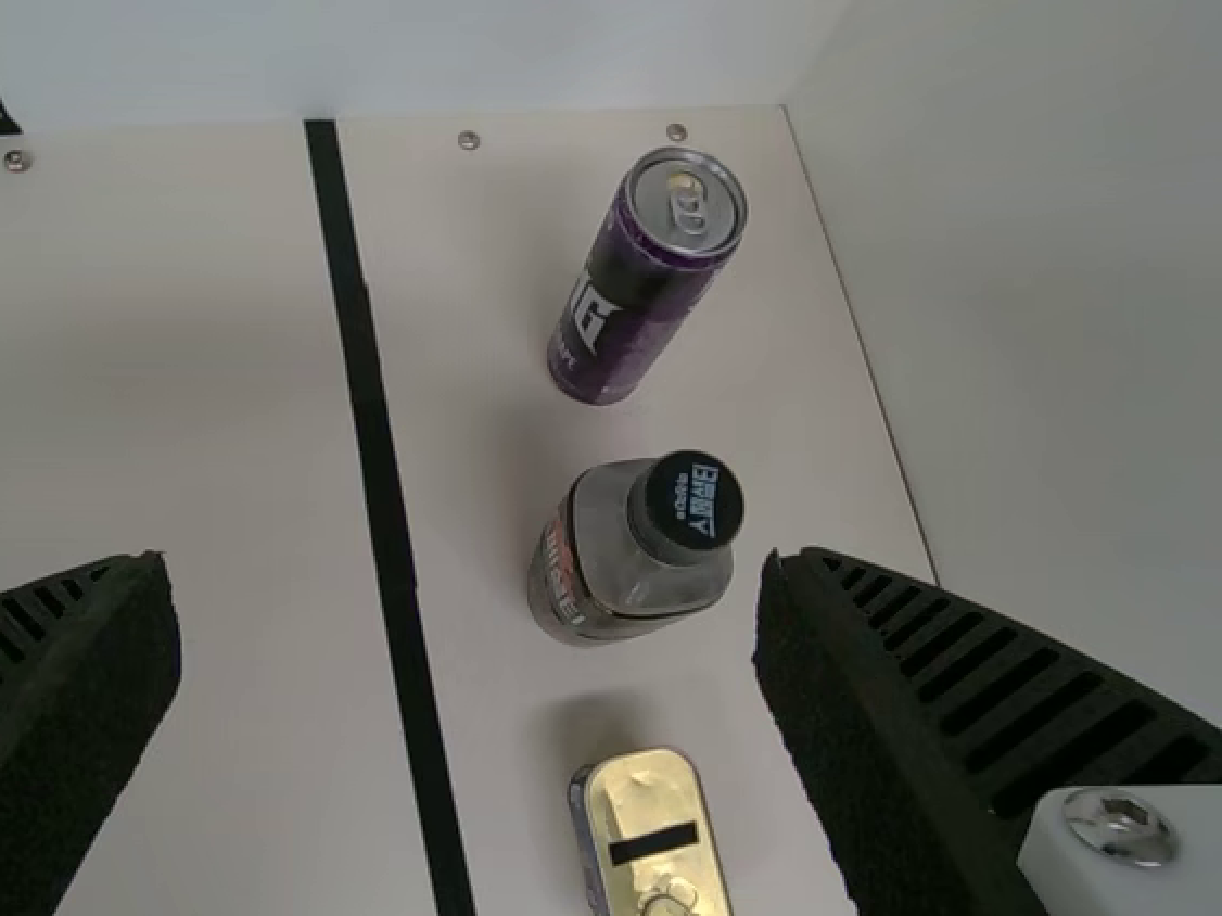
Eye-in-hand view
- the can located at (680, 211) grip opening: 5.2 centimeters
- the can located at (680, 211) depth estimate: 35.8 centimeters
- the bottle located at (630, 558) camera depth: 32.6 centimeters
